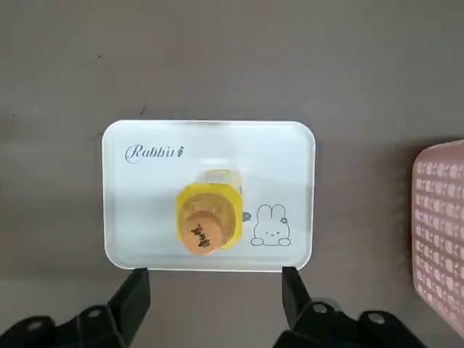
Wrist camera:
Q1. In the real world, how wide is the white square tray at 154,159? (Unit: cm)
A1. 31.1 cm.

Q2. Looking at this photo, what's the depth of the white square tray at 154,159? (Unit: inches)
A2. 16.3 in.

